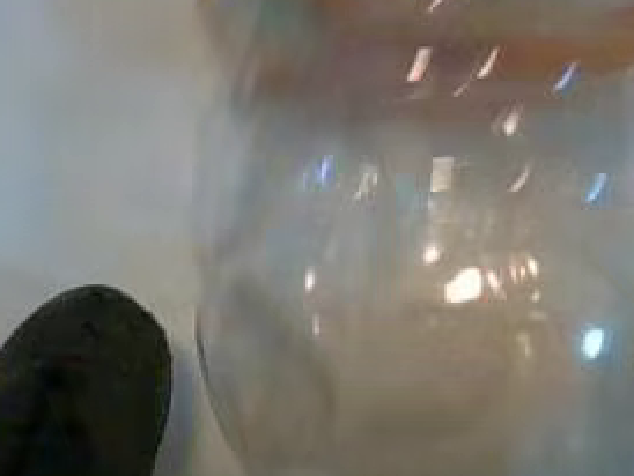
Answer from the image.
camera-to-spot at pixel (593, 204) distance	8.4 cm
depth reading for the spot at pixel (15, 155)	11.6 cm
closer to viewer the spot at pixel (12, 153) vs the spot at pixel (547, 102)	The spot at pixel (547, 102)
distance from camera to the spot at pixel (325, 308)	8.8 cm
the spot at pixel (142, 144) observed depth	11.8 cm
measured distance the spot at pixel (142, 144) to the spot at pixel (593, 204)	5.8 cm
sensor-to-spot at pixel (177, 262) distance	11.2 cm
